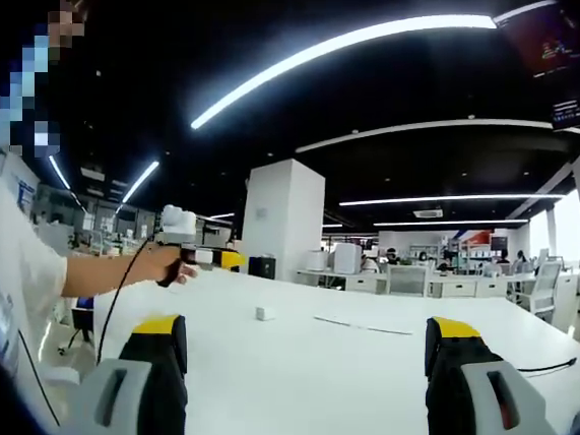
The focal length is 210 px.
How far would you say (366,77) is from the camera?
1930 millimetres

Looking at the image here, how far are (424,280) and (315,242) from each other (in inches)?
90.09

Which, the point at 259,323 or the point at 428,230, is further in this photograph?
the point at 428,230

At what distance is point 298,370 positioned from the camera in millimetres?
270

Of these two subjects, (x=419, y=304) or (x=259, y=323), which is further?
(x=419, y=304)

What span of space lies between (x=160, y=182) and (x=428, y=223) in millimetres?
7295

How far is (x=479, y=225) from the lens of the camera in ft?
14.927

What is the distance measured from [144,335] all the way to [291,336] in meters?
0.418

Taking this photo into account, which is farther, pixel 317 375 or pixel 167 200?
pixel 167 200

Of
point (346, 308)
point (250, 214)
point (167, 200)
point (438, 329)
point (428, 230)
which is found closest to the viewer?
point (438, 329)

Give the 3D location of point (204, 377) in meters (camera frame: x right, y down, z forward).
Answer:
(-0.121, 0.212, 0.213)

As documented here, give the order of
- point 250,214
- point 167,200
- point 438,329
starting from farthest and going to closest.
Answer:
point 167,200 → point 250,214 → point 438,329

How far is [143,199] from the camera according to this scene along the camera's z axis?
572.2 centimetres

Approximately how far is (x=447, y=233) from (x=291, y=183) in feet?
15.229

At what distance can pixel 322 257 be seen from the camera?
3030 mm

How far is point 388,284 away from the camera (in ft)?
6.604

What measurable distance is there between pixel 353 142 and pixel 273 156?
1.438 meters

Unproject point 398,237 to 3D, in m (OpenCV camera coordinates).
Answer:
(2.967, 0.524, 5.337)

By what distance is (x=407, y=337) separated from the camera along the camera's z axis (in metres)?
0.389

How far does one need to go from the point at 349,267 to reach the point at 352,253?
191 millimetres

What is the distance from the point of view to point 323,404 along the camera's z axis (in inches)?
7.09

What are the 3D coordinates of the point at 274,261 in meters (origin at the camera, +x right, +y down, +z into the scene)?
(-0.238, 0.678, 3.261)

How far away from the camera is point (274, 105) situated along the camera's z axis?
2583mm
